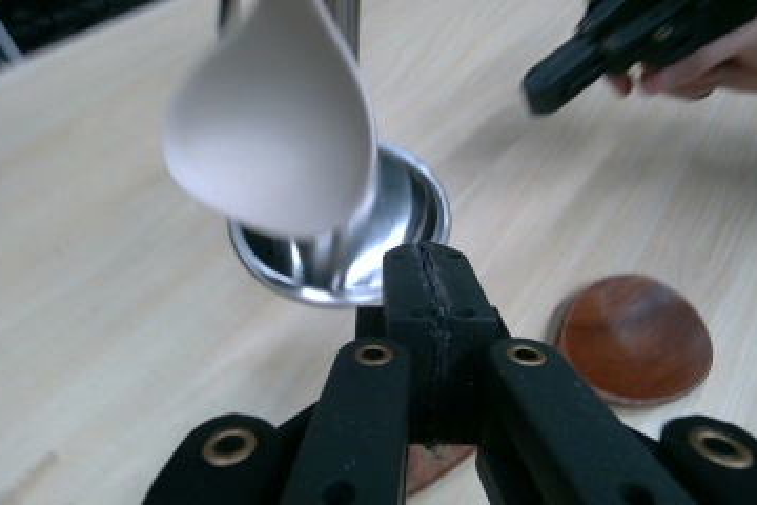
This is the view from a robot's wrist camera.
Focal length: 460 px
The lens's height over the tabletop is 243 mm.
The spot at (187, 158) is 119 mm above the tabletop.
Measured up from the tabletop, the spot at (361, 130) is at 136 mm.
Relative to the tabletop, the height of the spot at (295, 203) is 108 mm.
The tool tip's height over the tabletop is 146 mm.
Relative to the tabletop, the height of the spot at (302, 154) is 122 mm.
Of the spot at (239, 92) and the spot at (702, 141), the spot at (702, 141) is lower.
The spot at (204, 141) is 123 mm above the tabletop.
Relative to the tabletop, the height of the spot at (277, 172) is 115 mm.
